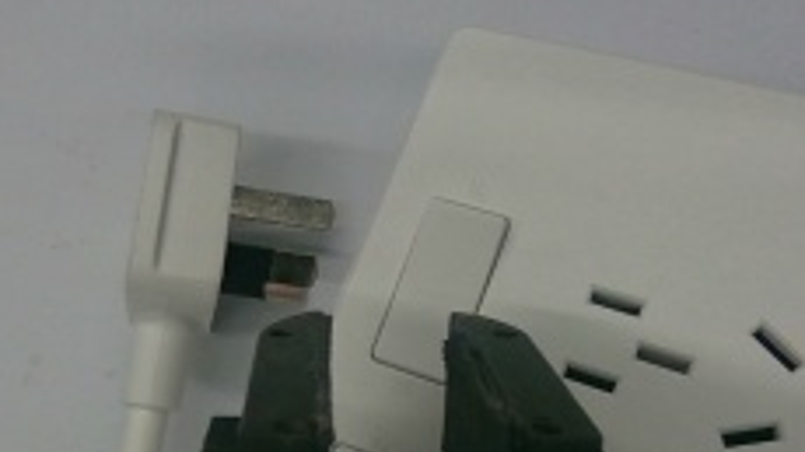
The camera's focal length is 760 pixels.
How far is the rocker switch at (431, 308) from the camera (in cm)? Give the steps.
Actual size ~ 2.8 cm
Edges: (409, 368), (471, 208)
Size in the image = sqrt((471 - 409)**2 + (368 - 208)**2) = 172 px
Depth = focal length * actual size / size in the image = 760 * 2.8 / 172 = 12.4 cm
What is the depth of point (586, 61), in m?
0.126
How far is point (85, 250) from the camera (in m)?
0.169
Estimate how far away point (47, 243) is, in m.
0.171
